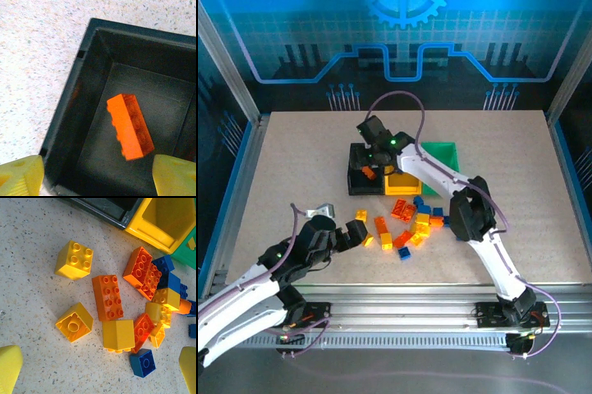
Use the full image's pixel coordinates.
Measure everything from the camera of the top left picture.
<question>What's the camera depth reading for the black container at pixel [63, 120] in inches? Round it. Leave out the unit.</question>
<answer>6</answer>
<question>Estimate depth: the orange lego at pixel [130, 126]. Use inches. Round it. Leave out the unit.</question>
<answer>6</answer>
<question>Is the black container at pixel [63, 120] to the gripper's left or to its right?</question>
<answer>left</answer>
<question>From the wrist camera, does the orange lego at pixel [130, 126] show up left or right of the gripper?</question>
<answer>right</answer>
